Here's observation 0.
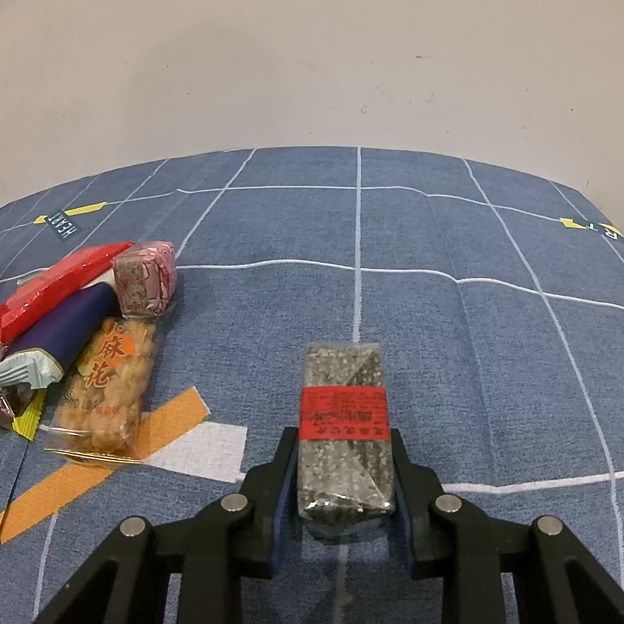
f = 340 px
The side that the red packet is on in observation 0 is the left.
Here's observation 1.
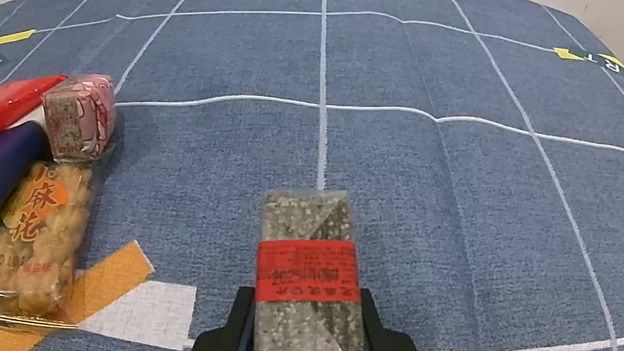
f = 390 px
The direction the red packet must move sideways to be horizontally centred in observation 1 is right.
